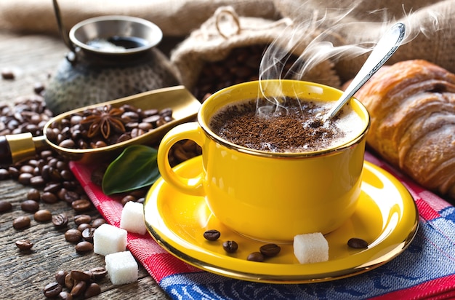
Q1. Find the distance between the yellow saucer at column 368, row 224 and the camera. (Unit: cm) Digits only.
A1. 47.0

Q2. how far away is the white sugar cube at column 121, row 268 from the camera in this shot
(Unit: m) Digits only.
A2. 0.450

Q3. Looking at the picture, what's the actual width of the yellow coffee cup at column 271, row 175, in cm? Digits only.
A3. 8.4

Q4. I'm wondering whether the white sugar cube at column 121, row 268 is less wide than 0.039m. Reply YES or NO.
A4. YES

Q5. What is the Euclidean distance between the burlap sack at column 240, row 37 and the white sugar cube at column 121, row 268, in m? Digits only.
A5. 0.257

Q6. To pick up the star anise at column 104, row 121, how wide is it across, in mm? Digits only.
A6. 26

